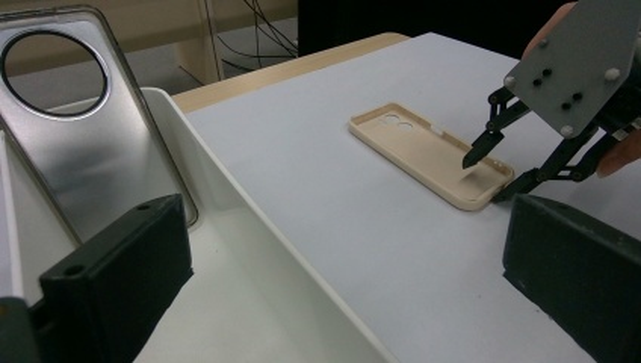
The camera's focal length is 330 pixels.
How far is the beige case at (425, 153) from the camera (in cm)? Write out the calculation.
Real size ≈ 17.0 cm
Opposite edges: (357, 115), (495, 193)
Apparent size = √((495 - 357)² + (193 - 115)²) = 159 px
Distance = focal length · real size / apparent size = 330 · 17.0 / 159 = 35.3 cm
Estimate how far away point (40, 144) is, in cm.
20.3
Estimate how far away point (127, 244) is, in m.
0.07
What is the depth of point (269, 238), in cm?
15.2
